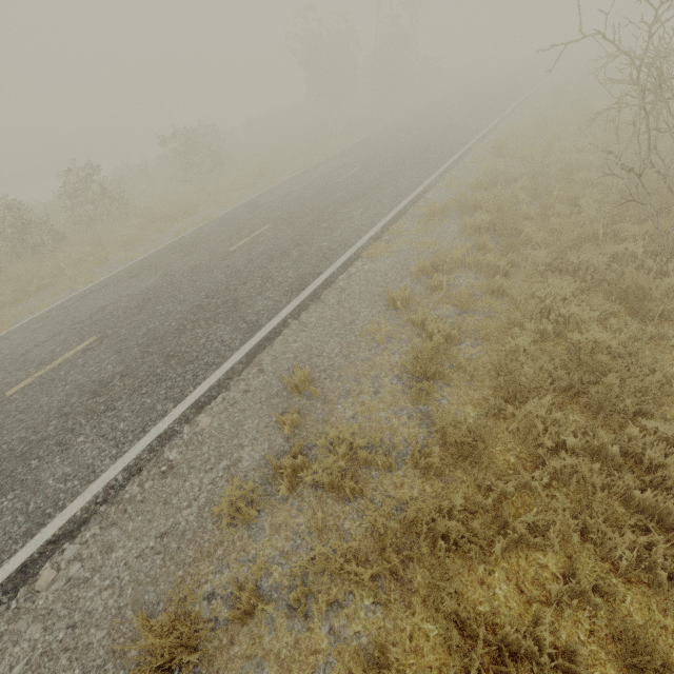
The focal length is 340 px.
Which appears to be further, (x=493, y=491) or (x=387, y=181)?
(x=387, y=181)

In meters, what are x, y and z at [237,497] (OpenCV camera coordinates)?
(-1.11, 1.79, 3.75)

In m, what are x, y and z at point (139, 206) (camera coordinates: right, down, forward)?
(-9.70, -6.39, 16.56)

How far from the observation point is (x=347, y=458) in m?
3.90

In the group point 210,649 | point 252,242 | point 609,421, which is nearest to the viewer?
point 210,649

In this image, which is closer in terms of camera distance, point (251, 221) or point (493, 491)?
point (493, 491)

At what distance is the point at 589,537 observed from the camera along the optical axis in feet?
10.4

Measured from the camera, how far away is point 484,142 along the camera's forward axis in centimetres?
1426

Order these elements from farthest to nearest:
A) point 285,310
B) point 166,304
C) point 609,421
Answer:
point 166,304, point 285,310, point 609,421

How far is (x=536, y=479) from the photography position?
3686 millimetres

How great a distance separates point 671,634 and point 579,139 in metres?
13.9

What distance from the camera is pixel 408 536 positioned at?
351cm

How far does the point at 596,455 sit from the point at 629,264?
170 inches

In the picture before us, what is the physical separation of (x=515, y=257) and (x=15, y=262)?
18.2 m

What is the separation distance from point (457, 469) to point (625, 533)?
1.52 metres

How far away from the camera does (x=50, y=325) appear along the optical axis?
836cm

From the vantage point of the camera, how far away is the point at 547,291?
5.57 meters

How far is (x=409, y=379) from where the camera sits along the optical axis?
5031mm

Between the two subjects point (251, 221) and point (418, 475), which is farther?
point (251, 221)

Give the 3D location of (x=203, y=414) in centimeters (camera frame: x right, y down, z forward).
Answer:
(-209, 121, 528)

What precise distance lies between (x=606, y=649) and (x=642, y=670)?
22cm

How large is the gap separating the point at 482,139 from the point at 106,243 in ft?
52.9

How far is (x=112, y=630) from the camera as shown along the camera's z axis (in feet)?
10.8
